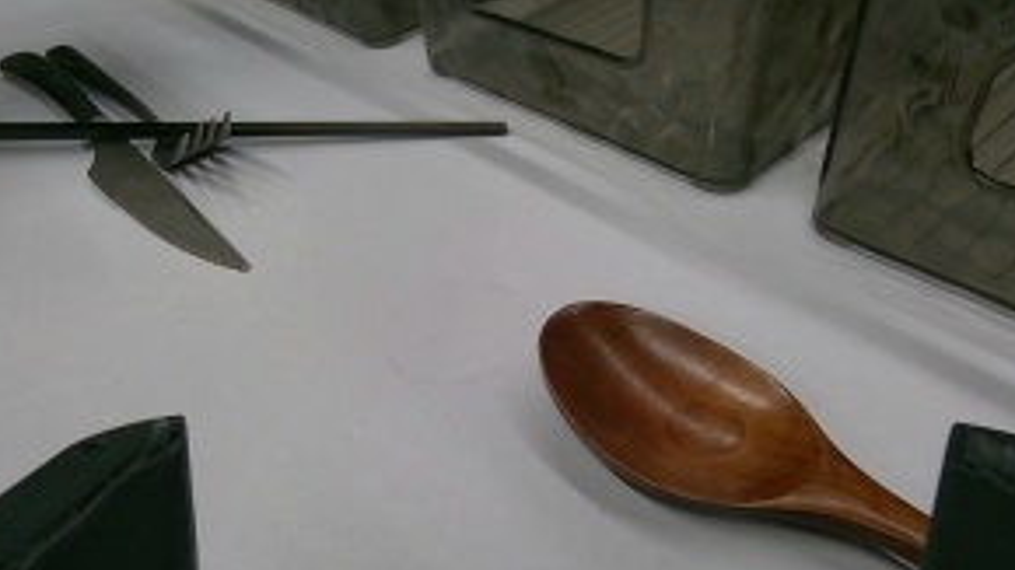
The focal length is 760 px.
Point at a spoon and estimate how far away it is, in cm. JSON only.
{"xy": [687, 417], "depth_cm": 15.8}
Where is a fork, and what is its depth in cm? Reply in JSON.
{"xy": [197, 145], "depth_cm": 28.0}
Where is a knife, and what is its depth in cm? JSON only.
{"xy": [127, 176], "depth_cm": 27.7}
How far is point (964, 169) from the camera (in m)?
0.175
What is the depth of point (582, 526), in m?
0.156
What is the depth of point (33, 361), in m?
0.215
